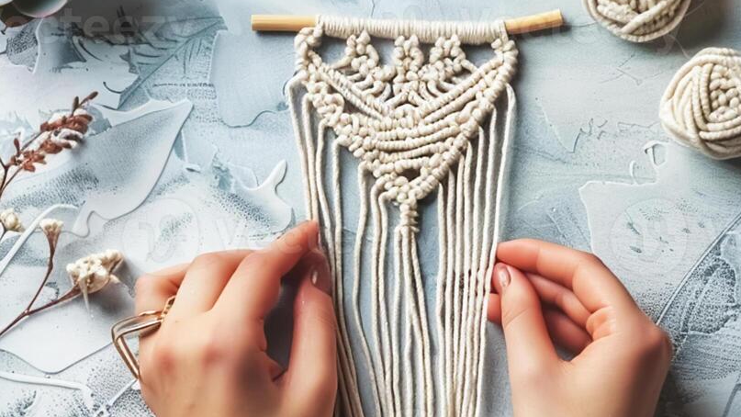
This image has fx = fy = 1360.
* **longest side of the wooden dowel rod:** 156 millimetres
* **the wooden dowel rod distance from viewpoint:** 673 millimetres
